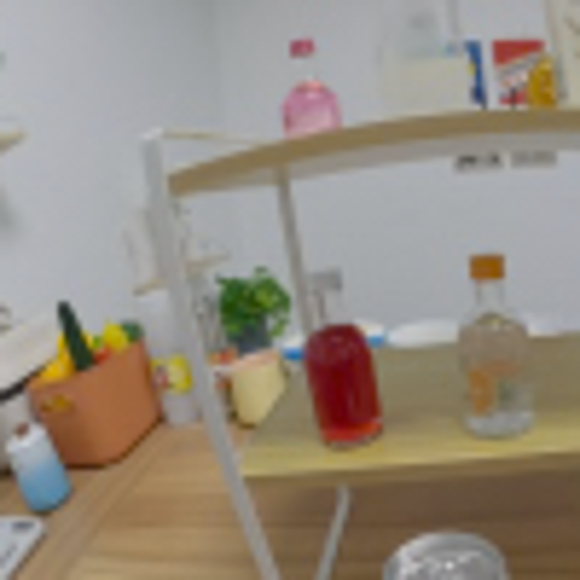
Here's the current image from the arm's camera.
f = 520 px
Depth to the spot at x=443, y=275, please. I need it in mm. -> 2023 millimeters
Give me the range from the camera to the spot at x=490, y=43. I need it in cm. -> 175.5 centimeters
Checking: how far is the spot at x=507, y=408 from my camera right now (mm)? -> 240 millimeters
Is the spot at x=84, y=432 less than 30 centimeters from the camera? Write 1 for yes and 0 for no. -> 0
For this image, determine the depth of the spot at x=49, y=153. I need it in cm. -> 113.5 centimeters
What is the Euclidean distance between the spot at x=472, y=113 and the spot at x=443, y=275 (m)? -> 1.902 meters
